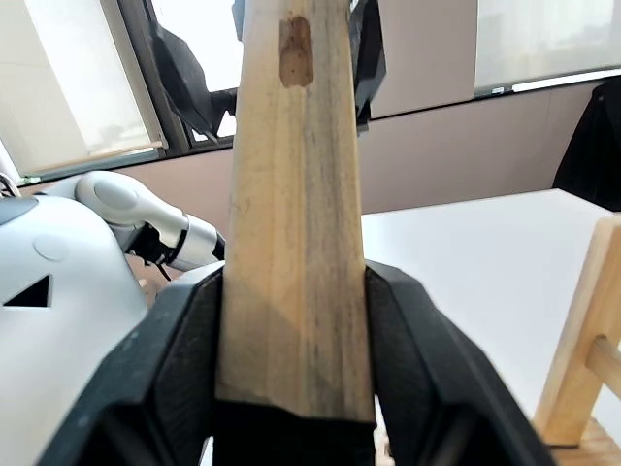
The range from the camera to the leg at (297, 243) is 8.7 cm.
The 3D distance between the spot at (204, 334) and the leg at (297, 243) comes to 3.5 cm.
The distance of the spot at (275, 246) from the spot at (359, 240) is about 2.6 cm.
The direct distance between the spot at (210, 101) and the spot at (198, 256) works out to 28.1 cm.
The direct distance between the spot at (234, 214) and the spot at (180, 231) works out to 32.2 cm.
